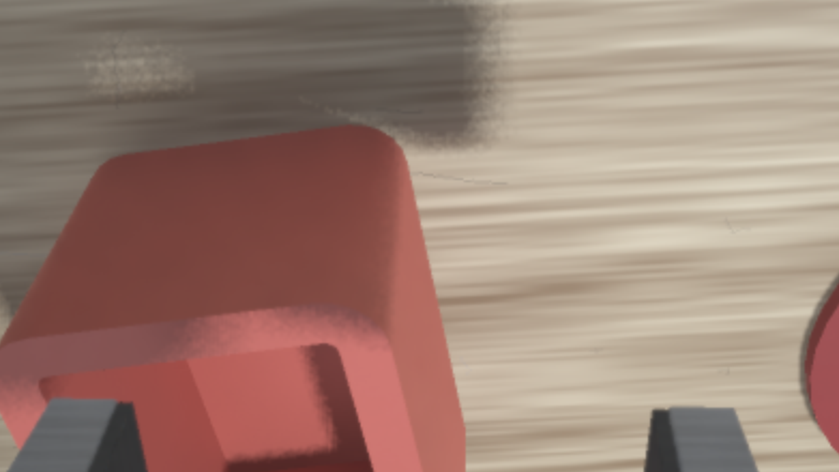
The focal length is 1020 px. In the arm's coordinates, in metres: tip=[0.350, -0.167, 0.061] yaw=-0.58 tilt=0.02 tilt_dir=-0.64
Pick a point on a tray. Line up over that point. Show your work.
Tray: at (265, 419)
Where the gripper would land: (418, 152)
Offset right in the image ≈ -0.033 m
Offset up in the image ≈ -0.065 m
Image right, in the arm's axes = (cos(yaw), sin(yaw)) = (cos(-0.58), sin(-0.58)) = (0.836, -0.548)
Image up, in the arm's axes = (-sin(yaw), cos(yaw)) = (0.548, 0.836)
Move = offset right × image right + offset up × image up = -0.033 × (0.836, -0.548) + (-0.065) × (0.548, 0.836) = (-0.063, -0.036) m
New position = tip + move = (0.350, -0.167) + (-0.063, -0.036) = (0.287, -0.203) m
Length of the move = √((-0.063)² + (-0.036)²) = 0.073 m
Already lined up (within 0.02 m)? 0.073 ≥ 0.02, so no
